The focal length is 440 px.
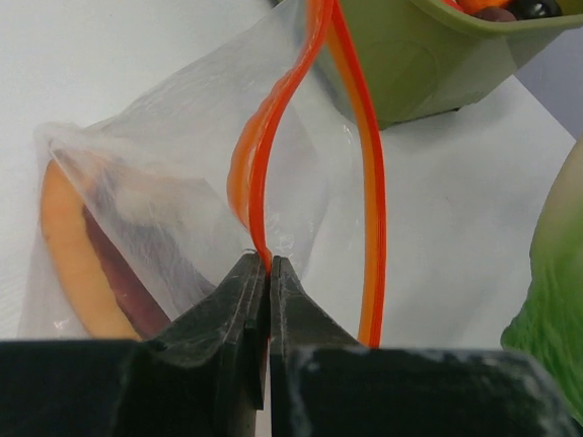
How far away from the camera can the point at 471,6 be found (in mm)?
511

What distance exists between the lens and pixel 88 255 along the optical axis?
0.979 ft

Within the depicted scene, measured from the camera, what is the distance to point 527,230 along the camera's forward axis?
51.6 centimetres

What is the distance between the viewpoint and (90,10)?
1.412 ft

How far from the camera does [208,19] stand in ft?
1.59

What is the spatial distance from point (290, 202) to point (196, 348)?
13.06 inches

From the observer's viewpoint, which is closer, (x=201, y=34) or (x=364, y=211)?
(x=364, y=211)

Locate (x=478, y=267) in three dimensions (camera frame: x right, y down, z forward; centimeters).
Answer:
(19.4, 5.1, 46.0)

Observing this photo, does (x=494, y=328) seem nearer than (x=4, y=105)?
No

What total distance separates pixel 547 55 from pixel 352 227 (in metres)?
0.47

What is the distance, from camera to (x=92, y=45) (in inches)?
16.23

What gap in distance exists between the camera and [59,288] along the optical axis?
303 millimetres

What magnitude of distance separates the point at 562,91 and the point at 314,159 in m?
0.46

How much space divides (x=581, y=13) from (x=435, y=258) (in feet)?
1.00

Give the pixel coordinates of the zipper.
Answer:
[258, 184]

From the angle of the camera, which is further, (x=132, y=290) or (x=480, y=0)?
(x=480, y=0)

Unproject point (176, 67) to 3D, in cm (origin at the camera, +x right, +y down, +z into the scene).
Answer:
(-11.5, -15.1, 43.6)

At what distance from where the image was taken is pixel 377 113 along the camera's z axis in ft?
1.52
